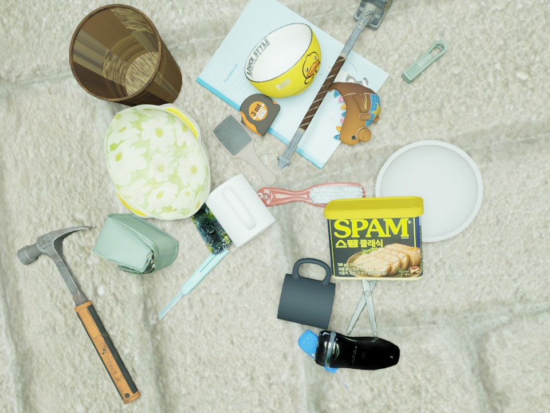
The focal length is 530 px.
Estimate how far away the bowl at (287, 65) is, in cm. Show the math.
Edge pixels: (246, 60), (321, 60)
True span ≈ 11.3 cm
Apparent span = 321 - 246 = 75 px
Distance from the camera = focal length × true span / apparent span = 530 × 11.3 / 75 = 79.9 cm
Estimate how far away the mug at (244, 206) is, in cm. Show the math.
Edge pixels: (221, 184), (256, 235)
True span ≈ 9.5 cm
Apparent span = √((256 - 221)² + (235 - 184)²) = 62 px
Distance from the camera = focal length × true span / apparent span = 530 × 9.5 / 62 = 81.2 cm
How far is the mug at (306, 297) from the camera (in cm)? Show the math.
Edge pixels: (315, 258), (301, 324)
True span ≈ 10.2 cm
Apparent span = √((315 - 301)² + (324 - 258)²) = 67 px
Distance from the camera = focal length × true span / apparent span = 530 × 10.2 / 67 = 80.7 cm
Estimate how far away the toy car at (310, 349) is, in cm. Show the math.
Edge pixels: (298, 338), (347, 387)
True span ≈ 10.6 cm
Apparent span = √((347 - 298)² + (387 - 338)²) = 69 px
Distance from the camera = focal length × true span / apparent span = 530 × 10.6 / 69 = 81.4 cm
